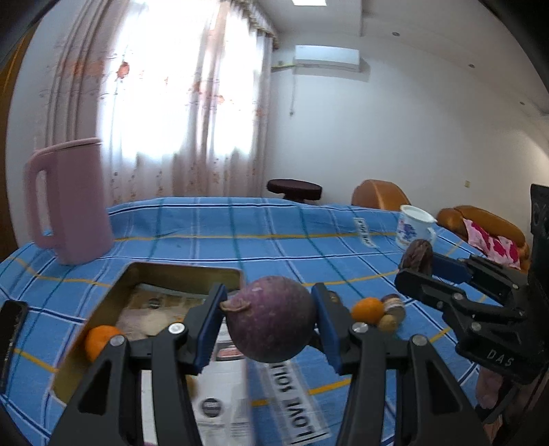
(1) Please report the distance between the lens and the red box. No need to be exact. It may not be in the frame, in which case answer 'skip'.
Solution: skip
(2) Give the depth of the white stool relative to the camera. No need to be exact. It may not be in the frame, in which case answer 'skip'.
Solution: skip
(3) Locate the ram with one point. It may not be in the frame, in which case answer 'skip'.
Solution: skip
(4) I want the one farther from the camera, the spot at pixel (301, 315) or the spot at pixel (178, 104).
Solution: the spot at pixel (178, 104)
